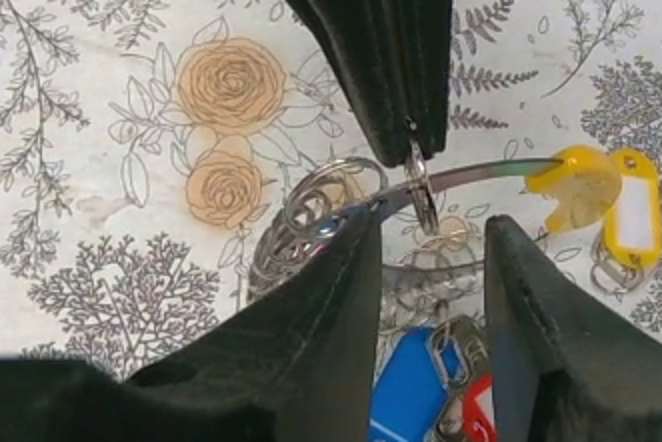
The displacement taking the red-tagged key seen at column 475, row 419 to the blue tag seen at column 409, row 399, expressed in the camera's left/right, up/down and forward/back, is 21 mm left, 7 mm up and 2 mm back.
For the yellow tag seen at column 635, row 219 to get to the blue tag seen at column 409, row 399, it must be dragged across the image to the left.
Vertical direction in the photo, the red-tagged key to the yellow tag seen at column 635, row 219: up.
